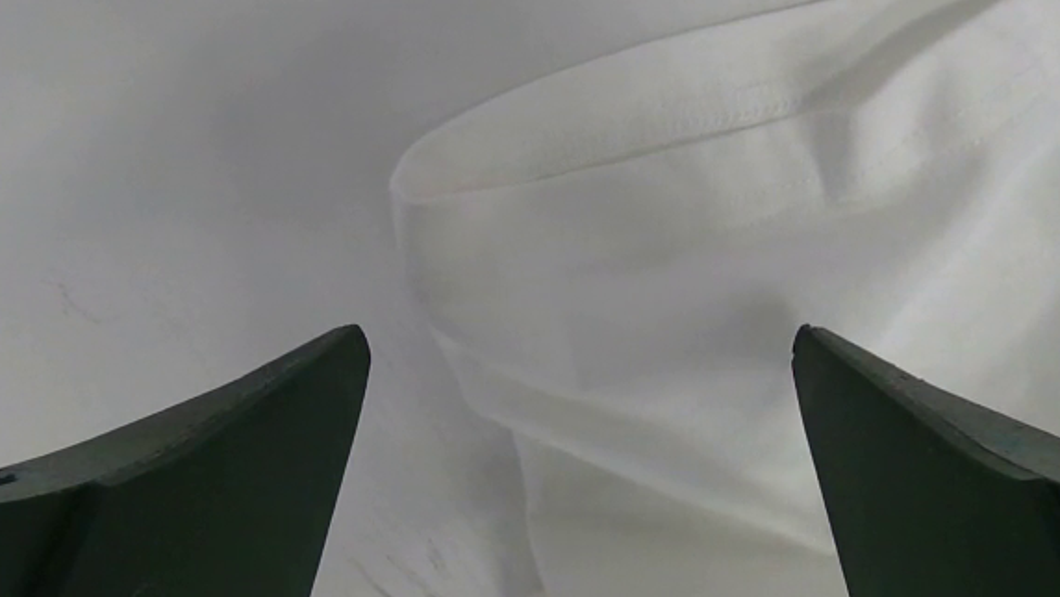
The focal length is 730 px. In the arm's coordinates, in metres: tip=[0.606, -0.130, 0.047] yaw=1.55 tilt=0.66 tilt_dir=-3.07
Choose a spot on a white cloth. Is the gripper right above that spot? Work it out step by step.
White cloth: pixel (920, 165)
Where the gripper would land: (583, 308)
Offset right in the picture ≈ 0.073 m
Offset up in the picture ≈ 0.036 m
Picture right, in the arm's axes = (cos(yaw), sin(yaw)) = (cos(1.55), sin(1.55)) = (0.021, 1.000)
Picture up, in the arm's axes = (-sin(yaw), cos(yaw)) = (-1.000, 0.021)
Move = offset right × picture right + offset up × picture up = 0.073 × (0.021, 1.000) + 0.036 × (-1.000, 0.021) = (-0.034, 0.074) m
Target = tip + move = (0.606, -0.130) + (-0.034, 0.074) = (0.572, -0.056) m
Length of the move = √((-0.034)² + 0.074²) = 0.081 m
Lined up (within 0.02 m)? 0.081 ≥ 0.02, so no
